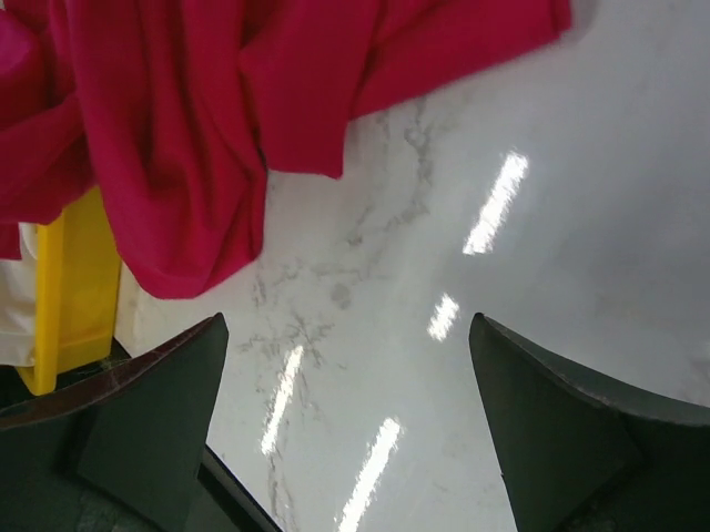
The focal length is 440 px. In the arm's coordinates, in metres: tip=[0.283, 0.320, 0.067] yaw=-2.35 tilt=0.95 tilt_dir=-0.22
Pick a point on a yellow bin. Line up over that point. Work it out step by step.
Yellow bin: pixel (78, 261)
Spot straight below the gripper: (422, 302)
Gap right in the picture ≈ -0.261 m
Gap up in the picture ≈ 0.009 m
Picture right, in the arm's axes = (cos(yaw), sin(yaw)) = (cos(-2.35), sin(-2.35)) = (-0.703, -0.711)
Picture up, in the arm's axes = (-sin(yaw), cos(yaw)) = (0.711, -0.703)
Move = gap right × picture right + gap up × picture up = -0.261 × (-0.703, -0.711) + 0.009 × (0.711, -0.703) = (0.190, 0.179) m
Goal = tip + move = (0.283, 0.320) + (0.190, 0.179) = (0.473, 0.499) m
Distance to move = √(0.190² + 0.179²) = 0.261 m
Lined up before the move (within 0.02 m)? 0.261 ≥ 0.02, so no
